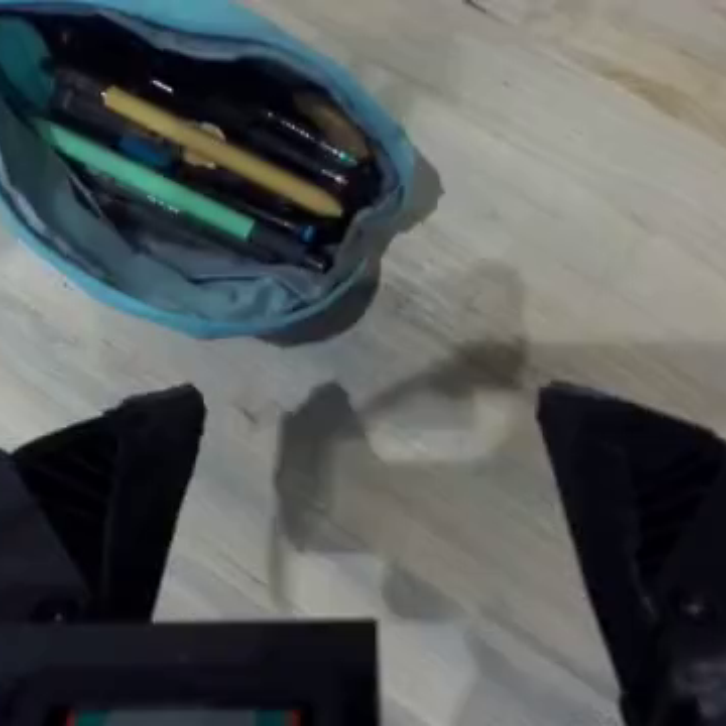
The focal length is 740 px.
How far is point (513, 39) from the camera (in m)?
0.324
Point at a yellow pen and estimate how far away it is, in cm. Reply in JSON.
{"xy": [220, 154], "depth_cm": 31.0}
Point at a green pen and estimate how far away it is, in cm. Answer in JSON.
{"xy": [146, 188], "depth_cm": 30.9}
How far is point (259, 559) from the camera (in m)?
0.342
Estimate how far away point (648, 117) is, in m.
0.317
